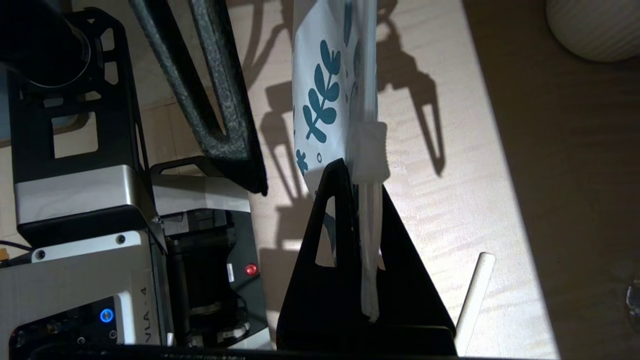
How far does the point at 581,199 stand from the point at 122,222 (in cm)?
48.7

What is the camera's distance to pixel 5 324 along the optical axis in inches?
8.37

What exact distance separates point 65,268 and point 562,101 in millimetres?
437

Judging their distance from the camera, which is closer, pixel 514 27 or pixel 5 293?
pixel 5 293

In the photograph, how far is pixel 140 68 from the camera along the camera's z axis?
1167 mm

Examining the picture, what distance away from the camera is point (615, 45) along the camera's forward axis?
0.780ft

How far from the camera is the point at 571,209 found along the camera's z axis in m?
0.246

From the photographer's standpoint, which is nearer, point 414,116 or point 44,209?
point 414,116

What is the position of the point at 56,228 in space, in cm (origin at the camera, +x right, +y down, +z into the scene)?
(-33.5, 5.9, 39.6)

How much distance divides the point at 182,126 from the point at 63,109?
0.711m

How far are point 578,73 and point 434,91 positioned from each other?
11.6 cm

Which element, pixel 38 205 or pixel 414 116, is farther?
pixel 38 205

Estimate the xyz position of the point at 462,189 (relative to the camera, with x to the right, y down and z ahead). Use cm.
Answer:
(11.0, 0.6, 25.3)

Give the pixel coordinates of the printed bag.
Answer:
(325, 99)

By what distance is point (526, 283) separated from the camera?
0.240 metres

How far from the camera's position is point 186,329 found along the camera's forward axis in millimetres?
489

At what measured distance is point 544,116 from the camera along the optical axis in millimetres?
258

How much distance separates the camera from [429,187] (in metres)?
0.255
